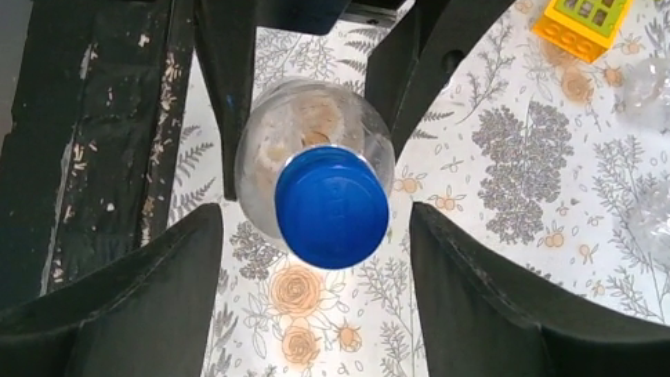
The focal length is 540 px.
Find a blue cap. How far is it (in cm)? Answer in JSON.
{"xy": [330, 202], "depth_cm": 14.0}
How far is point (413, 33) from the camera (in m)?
0.198
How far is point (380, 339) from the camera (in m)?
0.425
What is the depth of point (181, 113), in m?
0.466
